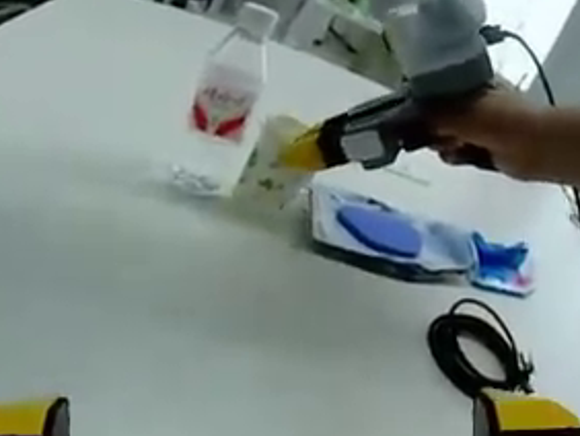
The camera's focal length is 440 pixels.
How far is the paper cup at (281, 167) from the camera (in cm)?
39.0
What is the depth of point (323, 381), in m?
0.28
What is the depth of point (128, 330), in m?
0.26
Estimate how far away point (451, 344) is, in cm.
34.7
